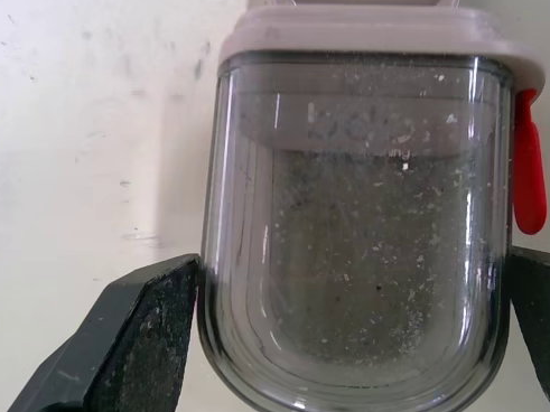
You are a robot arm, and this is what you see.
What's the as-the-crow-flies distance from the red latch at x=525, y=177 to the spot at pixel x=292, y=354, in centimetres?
About 6.1cm

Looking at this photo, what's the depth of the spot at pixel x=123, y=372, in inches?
About 2.5in

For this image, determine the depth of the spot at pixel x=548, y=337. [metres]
About 0.079m

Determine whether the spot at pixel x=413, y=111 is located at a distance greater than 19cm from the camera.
No

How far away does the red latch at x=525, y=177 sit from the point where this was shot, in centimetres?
About 8.9cm

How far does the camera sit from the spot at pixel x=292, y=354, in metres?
About 0.088m

